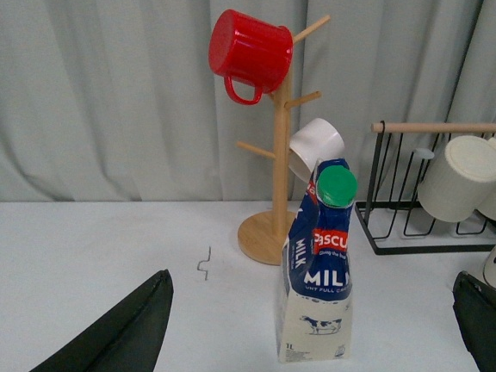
| fingertips to the cup located at (250, 49) | left by 1.3 inches, up by 1.2 inches, forward by 11.7 inches |
